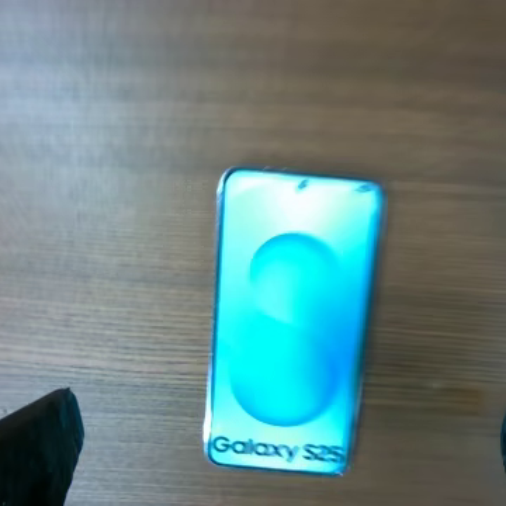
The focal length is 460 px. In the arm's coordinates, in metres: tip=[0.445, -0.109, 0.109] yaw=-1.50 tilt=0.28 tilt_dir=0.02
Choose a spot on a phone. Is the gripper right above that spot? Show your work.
Phone: pixel (300, 219)
Where the gripper would land: (293, 284)
Offset right in the image ≈ 0.003 m
Offset up in the image ≈ 0.030 m
Image right, in the arm's axes = (cos(yaw), sin(yaw)) = (cos(-1.50), sin(-1.50)) = (0.071, -0.997)
Image up, in the arm's axes = (-sin(yaw), cos(yaw)) = (0.997, 0.071)
Move = offset right · image right + offset up · image up = 0.003 · (0.071, -0.997) + 0.030 · (0.997, 0.071) = (0.030, -0.001) m
Target = tip + move = (0.445, -0.109) + (0.030, -0.001) = (0.475, -0.110) m
Distance to move = √(0.030² + (-0.001)²) = 0.030 m
Lined up (within 0.02 m)? 0.030 ≥ 0.02, so no
